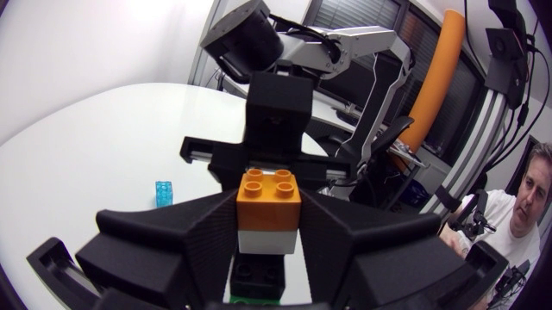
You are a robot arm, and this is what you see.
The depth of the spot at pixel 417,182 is 219.9 cm.
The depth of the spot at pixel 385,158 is 166.4 cm.
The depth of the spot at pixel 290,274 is 28.4 cm.
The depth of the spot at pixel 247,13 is 15.7 cm.
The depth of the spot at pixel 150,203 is 30.8 cm.
